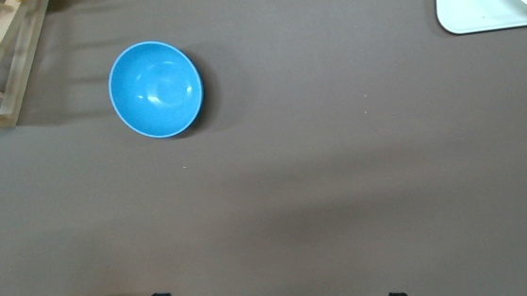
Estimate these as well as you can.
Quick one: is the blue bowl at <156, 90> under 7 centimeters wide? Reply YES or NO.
NO
